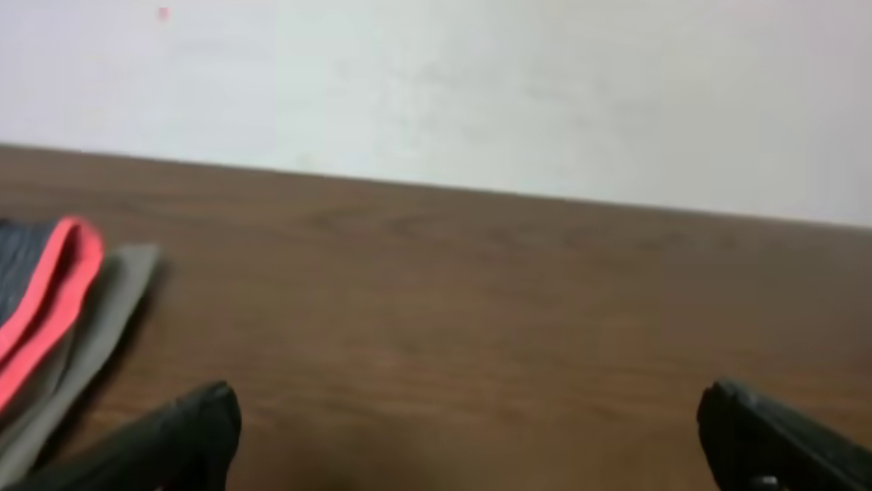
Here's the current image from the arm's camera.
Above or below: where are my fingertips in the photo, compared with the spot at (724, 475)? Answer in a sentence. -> The fingertips appear above the spot at (724, 475) in the photo.
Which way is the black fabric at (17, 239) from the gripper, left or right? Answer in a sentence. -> The black fabric at (17, 239) is positioned to the gripper's left.
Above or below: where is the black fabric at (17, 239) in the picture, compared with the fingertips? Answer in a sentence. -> The black fabric at (17, 239) appears above the fingertips in the picture.
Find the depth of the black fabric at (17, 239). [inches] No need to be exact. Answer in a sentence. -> The black fabric at (17, 239) is at a depth of 12 inches.
